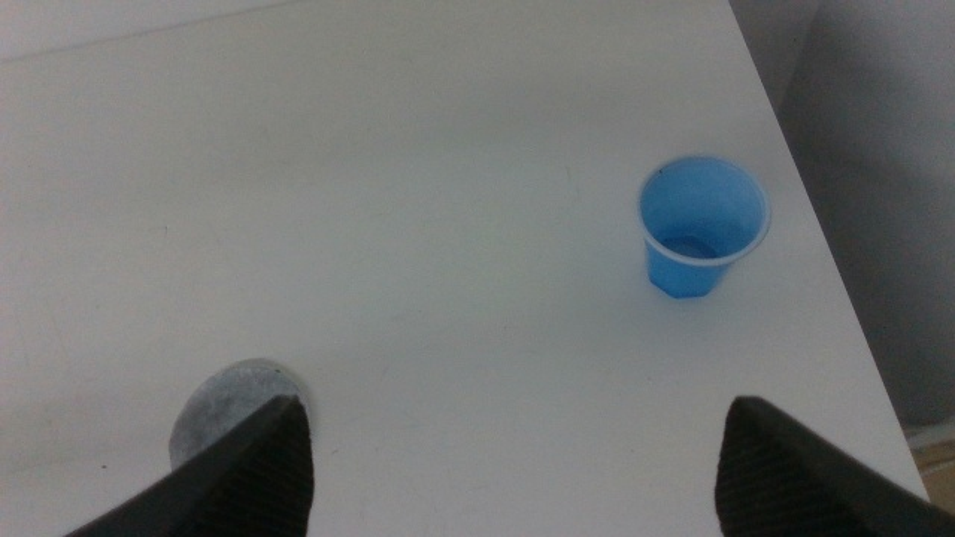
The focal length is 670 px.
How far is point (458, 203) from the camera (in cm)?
48.4
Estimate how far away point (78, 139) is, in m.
0.566
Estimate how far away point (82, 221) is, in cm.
52.5
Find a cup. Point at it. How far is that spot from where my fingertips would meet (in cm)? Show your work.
Where the fingertips would meet: pixel (509, 453), depth: about 11.9 cm
Cup: pixel (702, 224), depth: about 42.6 cm
Ahead = object depth - fingertip depth = 42.6 - 11.9 = 30.7 cm
Right of the fingertips: about 14.0 cm
Down from the fingertips: about -6.2 cm
Distance = sqrt(ahead^2 + right^2 + down^2) = sqrt(30.7^2 + 14.0^2 + (-6.2)^2) = 34.3 cm
